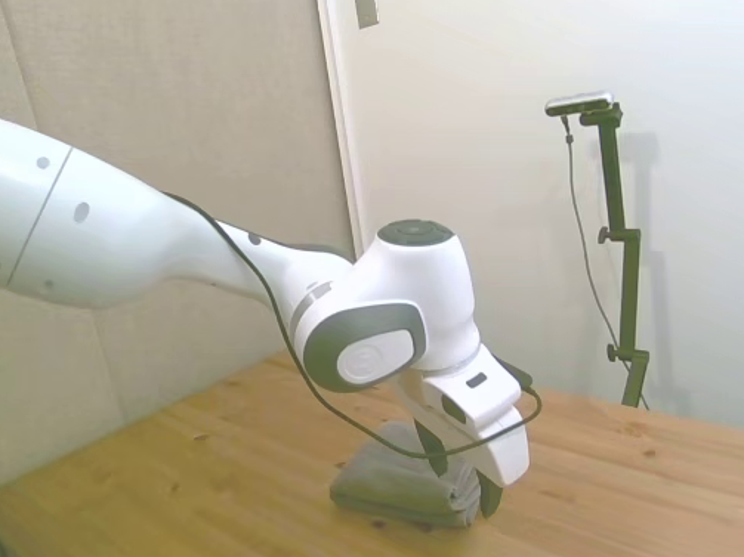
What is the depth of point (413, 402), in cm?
65.7
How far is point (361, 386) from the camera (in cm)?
50.3
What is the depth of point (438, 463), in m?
0.706
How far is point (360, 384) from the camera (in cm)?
50.0
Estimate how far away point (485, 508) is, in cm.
63.5
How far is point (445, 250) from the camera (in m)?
0.506
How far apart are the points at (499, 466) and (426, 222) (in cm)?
23.8
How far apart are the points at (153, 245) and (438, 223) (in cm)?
24.3
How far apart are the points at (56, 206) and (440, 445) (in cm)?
49.4
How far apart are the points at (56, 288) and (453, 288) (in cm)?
30.5
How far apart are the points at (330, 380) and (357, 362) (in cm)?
2.8
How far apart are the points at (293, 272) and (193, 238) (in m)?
0.107
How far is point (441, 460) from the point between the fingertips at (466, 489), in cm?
4.5
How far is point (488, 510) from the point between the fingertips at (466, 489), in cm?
5.2
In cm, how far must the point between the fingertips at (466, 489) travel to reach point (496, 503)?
5.3
